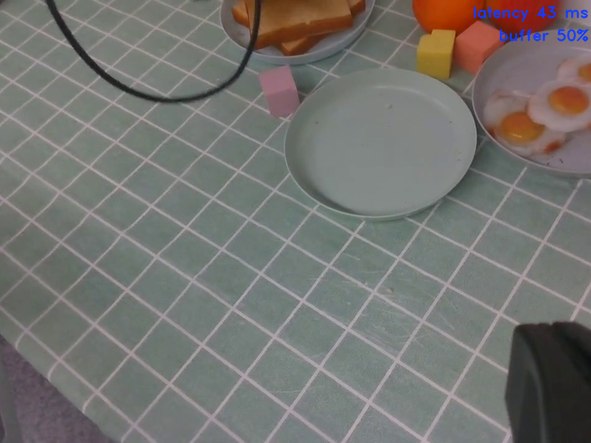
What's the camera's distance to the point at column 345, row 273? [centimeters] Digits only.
49.0
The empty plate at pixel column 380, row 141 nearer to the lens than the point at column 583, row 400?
No.
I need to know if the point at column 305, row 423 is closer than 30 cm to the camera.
No.
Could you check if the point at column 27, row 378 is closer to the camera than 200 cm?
Yes.
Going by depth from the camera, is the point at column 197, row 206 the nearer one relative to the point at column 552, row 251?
No.
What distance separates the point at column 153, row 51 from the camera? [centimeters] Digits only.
69.9
